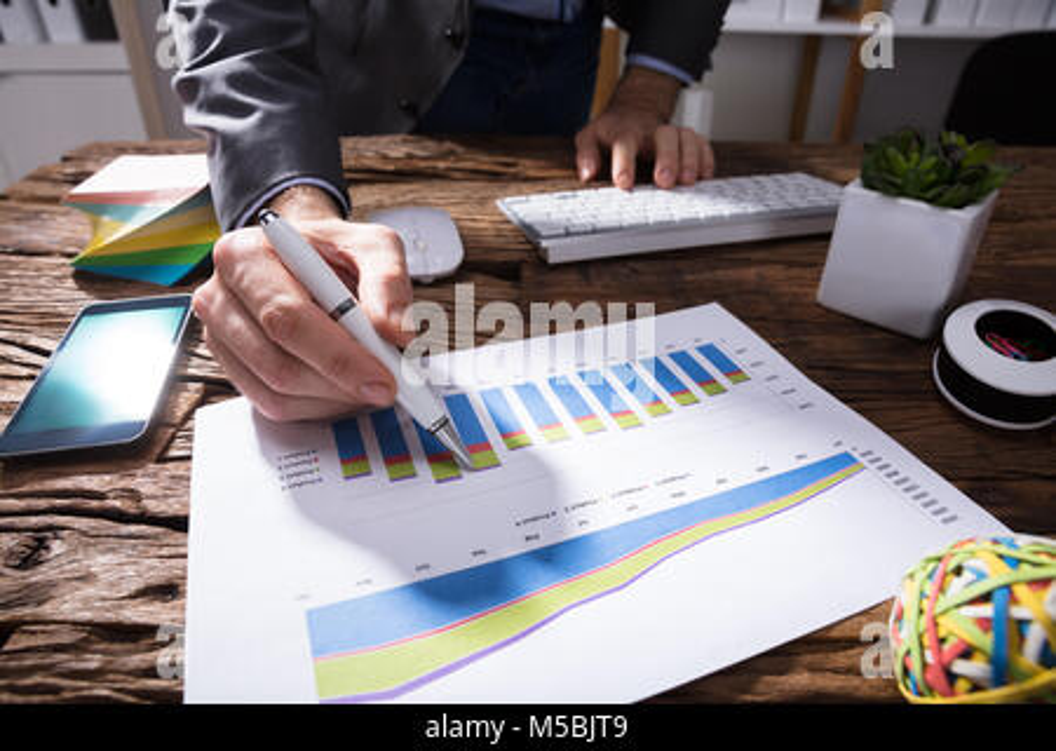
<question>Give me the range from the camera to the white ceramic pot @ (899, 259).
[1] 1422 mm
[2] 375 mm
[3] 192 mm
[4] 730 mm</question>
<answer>2</answer>
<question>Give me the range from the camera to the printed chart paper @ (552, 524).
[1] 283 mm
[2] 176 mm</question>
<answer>1</answer>
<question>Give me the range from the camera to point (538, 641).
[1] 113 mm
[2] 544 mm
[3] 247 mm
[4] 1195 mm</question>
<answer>3</answer>
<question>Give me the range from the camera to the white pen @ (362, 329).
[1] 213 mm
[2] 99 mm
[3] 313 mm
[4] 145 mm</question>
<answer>3</answer>
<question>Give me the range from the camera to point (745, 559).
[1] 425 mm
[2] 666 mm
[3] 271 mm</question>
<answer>3</answer>
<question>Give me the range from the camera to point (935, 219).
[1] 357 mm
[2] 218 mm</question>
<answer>1</answer>
